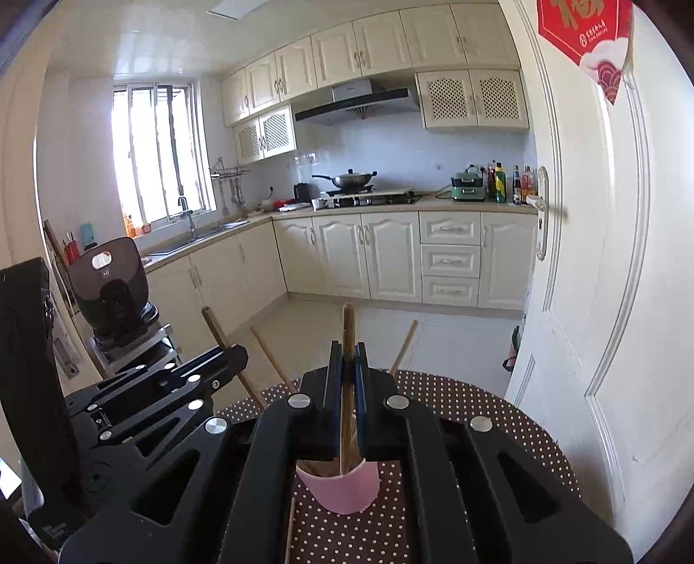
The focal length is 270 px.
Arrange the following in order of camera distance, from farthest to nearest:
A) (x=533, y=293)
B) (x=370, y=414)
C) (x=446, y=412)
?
(x=533, y=293) > (x=446, y=412) > (x=370, y=414)

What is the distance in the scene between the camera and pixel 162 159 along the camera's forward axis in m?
1.632

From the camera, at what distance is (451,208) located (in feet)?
4.820

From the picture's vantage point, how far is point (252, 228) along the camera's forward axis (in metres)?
1.871

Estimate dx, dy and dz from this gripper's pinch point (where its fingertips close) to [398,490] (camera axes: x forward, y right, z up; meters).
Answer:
(0.098, 0.057, -0.193)

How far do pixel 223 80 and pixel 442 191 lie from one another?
224.6 cm

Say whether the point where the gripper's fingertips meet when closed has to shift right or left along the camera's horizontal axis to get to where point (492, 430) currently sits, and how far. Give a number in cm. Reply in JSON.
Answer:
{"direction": "right", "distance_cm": 3.7}

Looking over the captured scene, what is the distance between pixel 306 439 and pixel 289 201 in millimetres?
2451

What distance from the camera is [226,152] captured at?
2098 mm

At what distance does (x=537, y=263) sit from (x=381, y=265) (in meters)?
1.269

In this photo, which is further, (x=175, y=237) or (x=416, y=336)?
(x=175, y=237)

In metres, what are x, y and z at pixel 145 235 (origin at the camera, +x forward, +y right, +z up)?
(1.569, -1.491, 0.356)

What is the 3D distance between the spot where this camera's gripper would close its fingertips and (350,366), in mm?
26

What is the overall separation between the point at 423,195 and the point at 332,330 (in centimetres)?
118.6

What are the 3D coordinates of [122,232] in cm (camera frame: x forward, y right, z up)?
(137.0, -156.8, 35.6)

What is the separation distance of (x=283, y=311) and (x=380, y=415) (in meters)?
2.096

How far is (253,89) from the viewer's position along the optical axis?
175.7 centimetres

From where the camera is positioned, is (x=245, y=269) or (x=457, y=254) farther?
(x=245, y=269)

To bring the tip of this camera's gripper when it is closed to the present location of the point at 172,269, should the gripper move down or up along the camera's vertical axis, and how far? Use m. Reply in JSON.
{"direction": "up", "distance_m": 0.116}

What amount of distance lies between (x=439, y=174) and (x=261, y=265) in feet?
4.984

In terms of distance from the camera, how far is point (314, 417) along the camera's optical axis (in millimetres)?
71

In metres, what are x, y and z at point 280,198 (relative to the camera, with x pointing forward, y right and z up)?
(2.504, -0.639, 0.829)

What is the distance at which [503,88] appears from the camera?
1158 mm

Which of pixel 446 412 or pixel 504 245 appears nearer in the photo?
pixel 446 412

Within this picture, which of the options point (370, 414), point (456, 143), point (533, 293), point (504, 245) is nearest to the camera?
point (370, 414)

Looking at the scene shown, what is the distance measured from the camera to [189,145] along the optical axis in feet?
6.053

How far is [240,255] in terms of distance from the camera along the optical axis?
178.1cm
